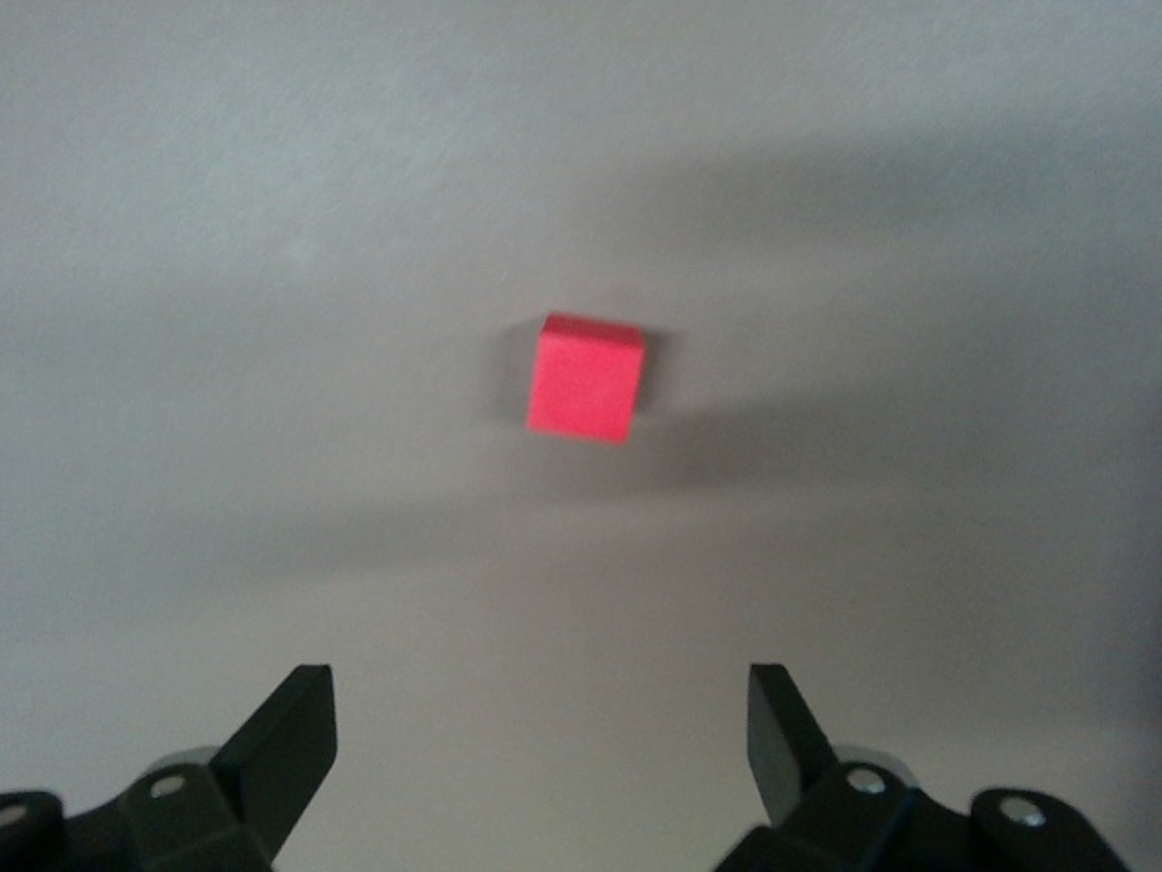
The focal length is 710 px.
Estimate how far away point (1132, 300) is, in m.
0.250
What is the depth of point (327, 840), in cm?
35.9
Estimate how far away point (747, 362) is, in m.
0.264
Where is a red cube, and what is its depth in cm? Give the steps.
Pixel: (587, 373)
Opposite edges: (576, 437), (595, 321)
Apparent size = √((595 − 576)² + (437 − 321)²) = 118 px
Real size ≈ 4.2 cm
Depth = focal length × real size ÷ apparent size = 710 × 4.2 ÷ 118 = 25.3 cm
